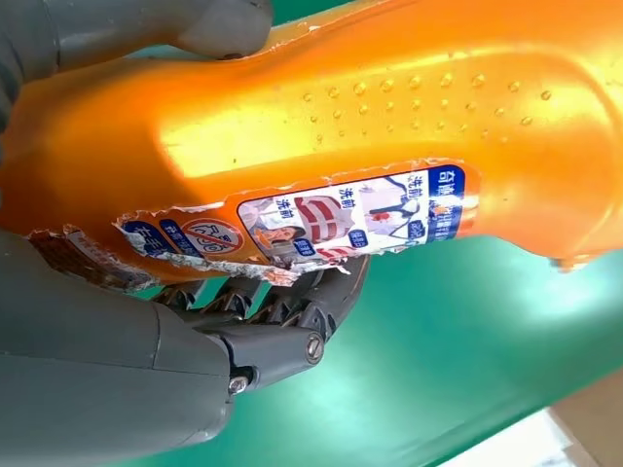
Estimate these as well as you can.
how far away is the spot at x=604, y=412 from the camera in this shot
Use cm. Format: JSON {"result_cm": 59.4}
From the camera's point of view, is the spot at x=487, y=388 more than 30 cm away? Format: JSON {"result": true}
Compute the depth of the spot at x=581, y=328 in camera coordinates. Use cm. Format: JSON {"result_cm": 48.7}
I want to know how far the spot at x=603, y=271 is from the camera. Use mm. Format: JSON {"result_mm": 423}
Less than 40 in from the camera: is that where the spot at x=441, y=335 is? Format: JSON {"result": true}
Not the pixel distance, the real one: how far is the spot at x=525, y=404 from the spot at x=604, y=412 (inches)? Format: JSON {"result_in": 4.3}
